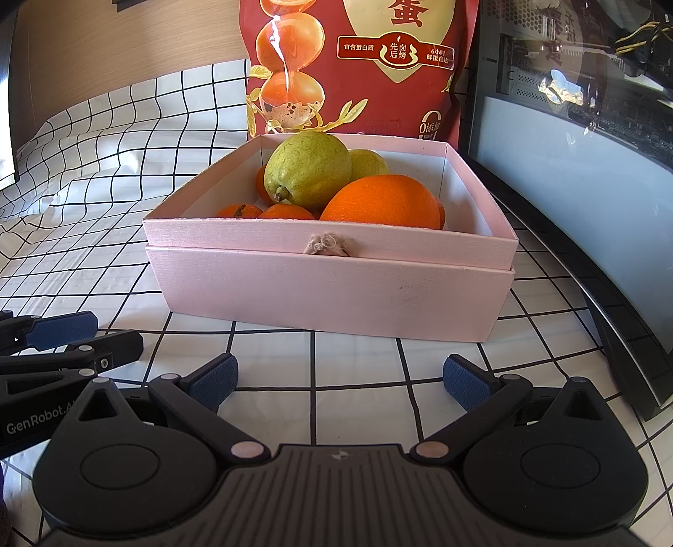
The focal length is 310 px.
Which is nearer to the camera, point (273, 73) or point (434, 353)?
point (434, 353)

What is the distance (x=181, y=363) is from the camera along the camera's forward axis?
0.515 feet

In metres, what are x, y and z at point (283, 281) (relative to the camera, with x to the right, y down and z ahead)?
(-0.028, -0.001, 0.157)

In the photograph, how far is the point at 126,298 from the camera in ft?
0.653

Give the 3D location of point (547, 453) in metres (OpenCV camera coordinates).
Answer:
(0.043, 0.035, 0.047)

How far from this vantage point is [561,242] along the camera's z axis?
7.57 inches

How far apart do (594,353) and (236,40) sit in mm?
515

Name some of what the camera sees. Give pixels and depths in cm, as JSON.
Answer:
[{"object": "red pouch", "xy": [361, 67], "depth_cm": 25.8}, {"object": "pink box", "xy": [328, 290], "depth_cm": 15.7}]

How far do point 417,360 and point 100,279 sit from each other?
10.26 inches

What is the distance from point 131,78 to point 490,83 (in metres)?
0.507

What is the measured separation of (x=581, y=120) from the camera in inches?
8.10

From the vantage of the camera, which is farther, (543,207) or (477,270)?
(543,207)

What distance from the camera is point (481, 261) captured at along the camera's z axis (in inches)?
5.40

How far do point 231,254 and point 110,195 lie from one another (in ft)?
1.099

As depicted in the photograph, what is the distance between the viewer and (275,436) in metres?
0.128

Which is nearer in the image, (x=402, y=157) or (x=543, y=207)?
(x=543, y=207)

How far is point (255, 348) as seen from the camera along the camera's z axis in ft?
0.551

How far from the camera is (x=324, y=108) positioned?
0.289 metres
